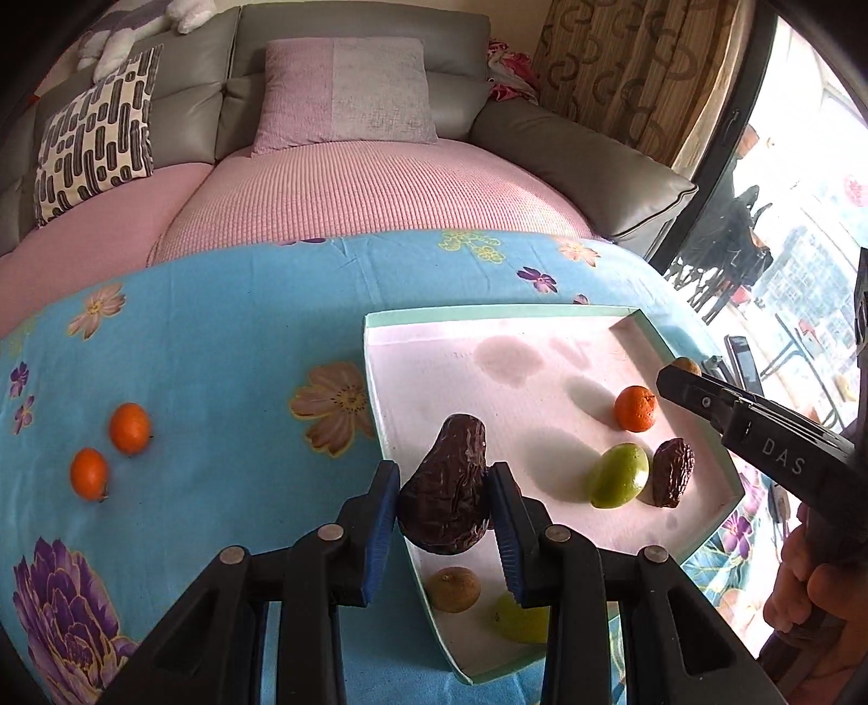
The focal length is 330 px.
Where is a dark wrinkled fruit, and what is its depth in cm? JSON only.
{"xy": [444, 512], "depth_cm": 9.8}
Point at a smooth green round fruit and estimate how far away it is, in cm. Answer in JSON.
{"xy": [619, 475], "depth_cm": 18.4}
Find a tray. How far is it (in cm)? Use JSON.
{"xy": [543, 373], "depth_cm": 26.5}
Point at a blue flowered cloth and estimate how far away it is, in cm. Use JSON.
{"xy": [239, 348], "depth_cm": 22.3}
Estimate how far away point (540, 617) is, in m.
0.124
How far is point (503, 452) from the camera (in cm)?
21.5
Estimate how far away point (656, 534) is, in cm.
19.6
